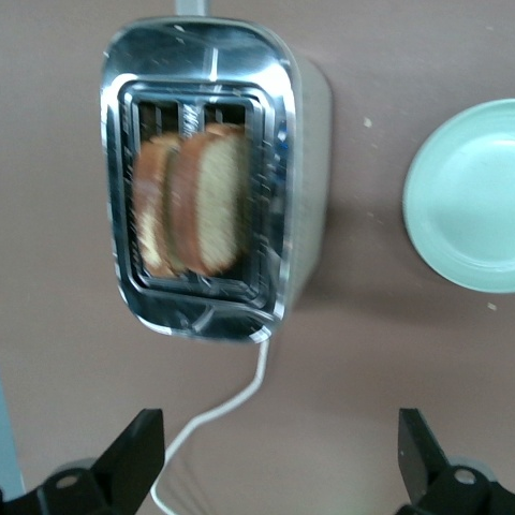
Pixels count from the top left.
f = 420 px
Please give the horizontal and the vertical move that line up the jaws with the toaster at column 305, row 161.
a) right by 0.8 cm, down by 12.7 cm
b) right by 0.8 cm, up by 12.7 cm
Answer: b
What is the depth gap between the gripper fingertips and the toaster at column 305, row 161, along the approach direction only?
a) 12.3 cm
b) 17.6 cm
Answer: b
